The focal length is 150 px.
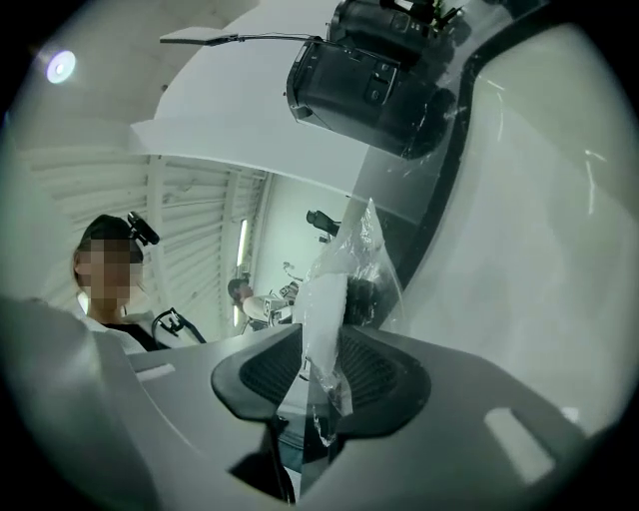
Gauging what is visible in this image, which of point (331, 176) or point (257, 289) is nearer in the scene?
point (331, 176)

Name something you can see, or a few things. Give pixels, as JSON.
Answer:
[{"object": "bag", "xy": [344, 264]}]

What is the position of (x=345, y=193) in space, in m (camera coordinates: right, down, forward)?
(0.112, -0.268, 0.656)

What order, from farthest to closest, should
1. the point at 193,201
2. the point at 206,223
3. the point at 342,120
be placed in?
the point at 206,223 → the point at 193,201 → the point at 342,120

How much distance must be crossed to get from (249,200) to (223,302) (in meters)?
2.875

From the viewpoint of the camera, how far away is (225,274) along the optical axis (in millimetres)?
3333

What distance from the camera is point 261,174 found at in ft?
10.740

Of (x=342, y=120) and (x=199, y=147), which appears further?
(x=342, y=120)

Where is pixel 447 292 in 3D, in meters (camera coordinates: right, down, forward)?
(0.077, 0.025, 0.075)

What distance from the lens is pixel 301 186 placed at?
391.5cm

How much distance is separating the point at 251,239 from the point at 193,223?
230.2cm

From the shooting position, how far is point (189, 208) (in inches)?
72.04

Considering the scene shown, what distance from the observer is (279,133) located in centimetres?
56.1

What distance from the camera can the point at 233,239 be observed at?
3153 mm

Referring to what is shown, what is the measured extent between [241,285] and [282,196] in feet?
11.245

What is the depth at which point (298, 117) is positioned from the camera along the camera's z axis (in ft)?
2.466

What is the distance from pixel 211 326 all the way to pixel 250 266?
6.902 ft

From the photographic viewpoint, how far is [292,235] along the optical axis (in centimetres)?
437.8
